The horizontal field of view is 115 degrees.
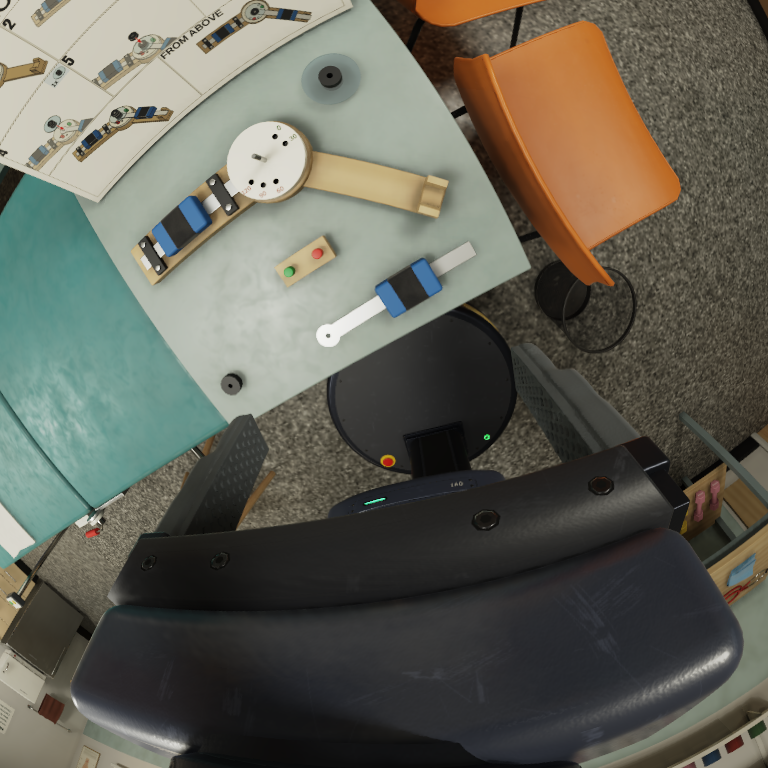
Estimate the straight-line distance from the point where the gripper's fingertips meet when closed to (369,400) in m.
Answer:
0.963

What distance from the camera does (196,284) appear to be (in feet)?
1.471

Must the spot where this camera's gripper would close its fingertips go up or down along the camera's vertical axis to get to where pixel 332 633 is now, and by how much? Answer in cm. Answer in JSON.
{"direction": "down", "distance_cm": 2.8}

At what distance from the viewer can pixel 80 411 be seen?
2.028 ft

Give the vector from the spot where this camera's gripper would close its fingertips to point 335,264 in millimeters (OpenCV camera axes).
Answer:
(-57, -151, 286)

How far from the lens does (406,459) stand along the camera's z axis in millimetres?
1210

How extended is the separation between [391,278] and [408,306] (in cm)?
3.9

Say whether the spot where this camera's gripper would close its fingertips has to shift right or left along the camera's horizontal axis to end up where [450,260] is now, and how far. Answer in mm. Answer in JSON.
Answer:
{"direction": "right", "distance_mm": 81}

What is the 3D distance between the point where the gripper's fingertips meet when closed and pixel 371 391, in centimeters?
94.9

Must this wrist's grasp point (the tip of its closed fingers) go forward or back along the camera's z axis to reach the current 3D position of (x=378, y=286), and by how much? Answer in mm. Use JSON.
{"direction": "forward", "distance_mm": 276}

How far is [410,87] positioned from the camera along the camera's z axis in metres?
0.346

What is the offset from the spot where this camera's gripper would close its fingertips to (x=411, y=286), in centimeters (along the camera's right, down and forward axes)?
(3.3, -12.0, 27.4)

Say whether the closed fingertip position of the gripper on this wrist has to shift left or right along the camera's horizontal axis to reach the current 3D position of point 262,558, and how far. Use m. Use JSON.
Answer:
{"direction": "left", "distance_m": 0.021}

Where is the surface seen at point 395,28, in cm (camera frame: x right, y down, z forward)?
(3.6, -112.3, 83.4)

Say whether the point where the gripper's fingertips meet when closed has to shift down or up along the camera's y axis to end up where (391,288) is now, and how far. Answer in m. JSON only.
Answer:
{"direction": "up", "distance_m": 0.118}

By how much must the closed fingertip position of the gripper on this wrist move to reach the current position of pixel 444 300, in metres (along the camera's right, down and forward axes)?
(0.076, -0.111, 0.305)

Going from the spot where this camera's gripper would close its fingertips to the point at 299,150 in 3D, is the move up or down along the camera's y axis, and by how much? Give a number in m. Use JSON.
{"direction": "up", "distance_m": 0.259}

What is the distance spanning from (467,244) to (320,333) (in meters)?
0.213

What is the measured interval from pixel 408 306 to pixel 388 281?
0.038 metres

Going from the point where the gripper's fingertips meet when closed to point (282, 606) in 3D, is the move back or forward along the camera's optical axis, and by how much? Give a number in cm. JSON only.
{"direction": "back", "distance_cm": 10.3}
